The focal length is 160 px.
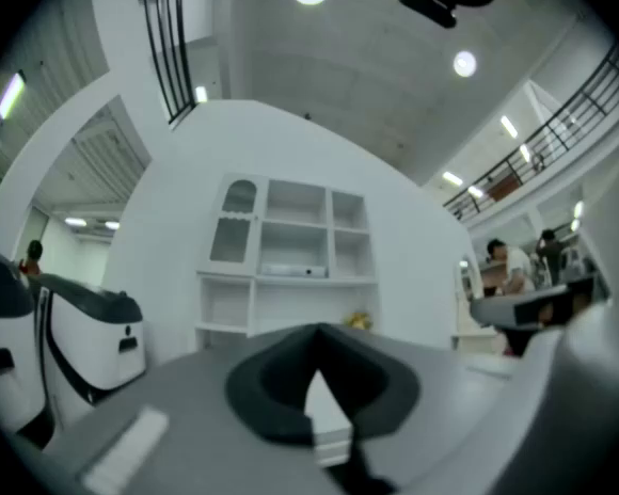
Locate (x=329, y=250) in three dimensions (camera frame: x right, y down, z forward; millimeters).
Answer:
(111, 15, 895)

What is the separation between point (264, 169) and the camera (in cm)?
130.1

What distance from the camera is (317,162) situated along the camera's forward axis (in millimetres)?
1483

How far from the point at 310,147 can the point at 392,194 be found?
1.027 meters

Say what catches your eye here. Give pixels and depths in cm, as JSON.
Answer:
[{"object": "cabinet door", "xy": [235, 224], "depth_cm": 81.6}]

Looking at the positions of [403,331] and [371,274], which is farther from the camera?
[403,331]

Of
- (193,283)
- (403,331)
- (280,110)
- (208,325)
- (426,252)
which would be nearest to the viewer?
(208,325)

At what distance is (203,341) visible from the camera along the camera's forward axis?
0.682m

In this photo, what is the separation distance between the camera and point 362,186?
1.504 m

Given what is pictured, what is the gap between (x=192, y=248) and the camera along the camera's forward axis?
93.7cm

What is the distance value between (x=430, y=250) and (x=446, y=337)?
899 millimetres

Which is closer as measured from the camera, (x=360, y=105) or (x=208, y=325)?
(x=208, y=325)

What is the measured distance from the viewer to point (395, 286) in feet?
3.865

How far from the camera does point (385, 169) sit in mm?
1757

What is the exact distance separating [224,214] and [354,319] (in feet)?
3.225

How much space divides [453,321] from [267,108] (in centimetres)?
338.7

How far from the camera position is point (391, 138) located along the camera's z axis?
14.675 ft

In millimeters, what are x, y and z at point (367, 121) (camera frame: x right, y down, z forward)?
(1782, -3951, 4049)
